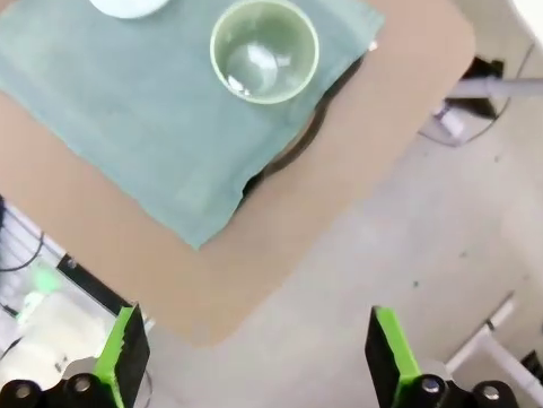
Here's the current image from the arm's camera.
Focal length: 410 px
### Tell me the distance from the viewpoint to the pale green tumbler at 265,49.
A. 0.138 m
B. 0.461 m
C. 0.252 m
B. 0.461 m

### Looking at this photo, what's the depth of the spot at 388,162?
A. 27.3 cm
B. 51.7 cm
B. 51.7 cm

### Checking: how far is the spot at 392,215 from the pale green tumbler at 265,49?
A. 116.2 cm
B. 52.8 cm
A. 116.2 cm

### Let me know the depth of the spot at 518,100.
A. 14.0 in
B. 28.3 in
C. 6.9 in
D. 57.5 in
D. 57.5 in

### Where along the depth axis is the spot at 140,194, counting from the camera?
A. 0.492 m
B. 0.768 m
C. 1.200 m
A. 0.492 m

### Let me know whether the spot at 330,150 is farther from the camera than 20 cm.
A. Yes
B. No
A. Yes

